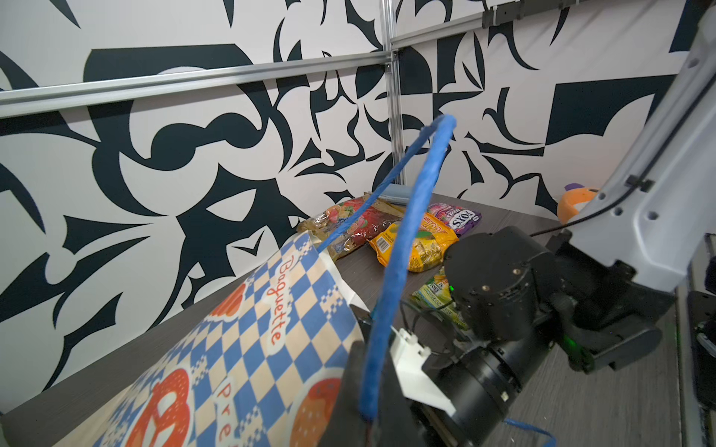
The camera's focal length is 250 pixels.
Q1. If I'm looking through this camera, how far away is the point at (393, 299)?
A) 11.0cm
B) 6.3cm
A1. B

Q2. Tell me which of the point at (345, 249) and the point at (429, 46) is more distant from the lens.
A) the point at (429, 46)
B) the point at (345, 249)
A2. A

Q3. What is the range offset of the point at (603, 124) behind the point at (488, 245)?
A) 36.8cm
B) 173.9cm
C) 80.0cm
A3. A

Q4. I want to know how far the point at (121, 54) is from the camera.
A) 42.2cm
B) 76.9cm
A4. A

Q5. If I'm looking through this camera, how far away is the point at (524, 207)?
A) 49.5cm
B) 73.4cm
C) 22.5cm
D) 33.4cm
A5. B

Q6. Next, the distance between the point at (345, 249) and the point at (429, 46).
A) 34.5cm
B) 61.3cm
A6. B

